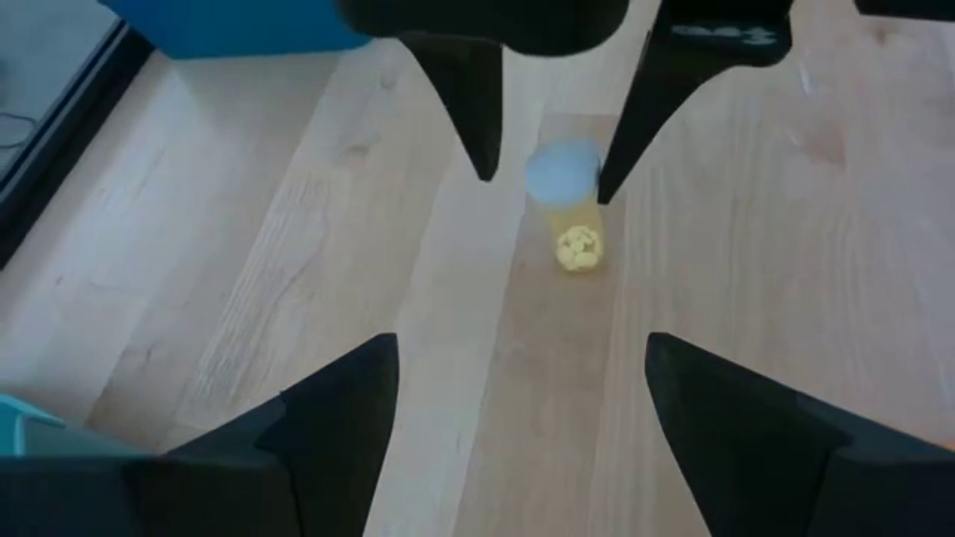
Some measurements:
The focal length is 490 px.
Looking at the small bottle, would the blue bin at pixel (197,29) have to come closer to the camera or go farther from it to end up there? Closer
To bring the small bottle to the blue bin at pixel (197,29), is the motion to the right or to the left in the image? Left
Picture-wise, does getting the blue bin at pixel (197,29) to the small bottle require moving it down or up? Down
